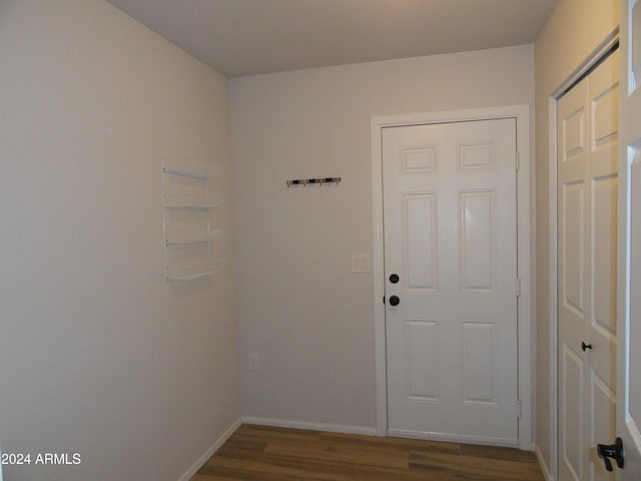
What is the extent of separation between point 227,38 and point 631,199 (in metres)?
2.17

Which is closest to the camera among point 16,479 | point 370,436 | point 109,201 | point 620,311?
point 620,311

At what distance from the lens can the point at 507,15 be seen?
7.02 ft

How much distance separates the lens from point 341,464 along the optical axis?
2.55 metres

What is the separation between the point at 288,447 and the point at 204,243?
149 centimetres

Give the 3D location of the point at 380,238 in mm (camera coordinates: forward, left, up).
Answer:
(2805, -410, 10)

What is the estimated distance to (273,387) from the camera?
10.0 ft

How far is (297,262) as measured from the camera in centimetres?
296

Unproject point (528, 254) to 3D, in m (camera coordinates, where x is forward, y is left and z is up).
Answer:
(2.58, -1.31, -0.09)

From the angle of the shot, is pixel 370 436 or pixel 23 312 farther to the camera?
pixel 370 436

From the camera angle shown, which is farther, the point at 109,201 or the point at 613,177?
the point at 109,201

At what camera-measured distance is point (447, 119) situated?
105 inches

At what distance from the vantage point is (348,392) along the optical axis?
291 cm

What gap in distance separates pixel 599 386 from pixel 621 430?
799 millimetres

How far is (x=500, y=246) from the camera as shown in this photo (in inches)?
104

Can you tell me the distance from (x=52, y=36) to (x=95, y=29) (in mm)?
262

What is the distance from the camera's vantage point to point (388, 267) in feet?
9.23

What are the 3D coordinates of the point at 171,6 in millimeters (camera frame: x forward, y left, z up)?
(1971, 719, 1130)

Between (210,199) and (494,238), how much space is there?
6.07 feet

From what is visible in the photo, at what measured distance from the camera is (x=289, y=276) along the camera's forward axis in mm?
2979

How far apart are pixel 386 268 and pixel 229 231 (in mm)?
1165

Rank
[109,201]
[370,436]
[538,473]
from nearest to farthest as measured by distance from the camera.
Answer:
[109,201], [538,473], [370,436]

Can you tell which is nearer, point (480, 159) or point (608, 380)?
point (608, 380)
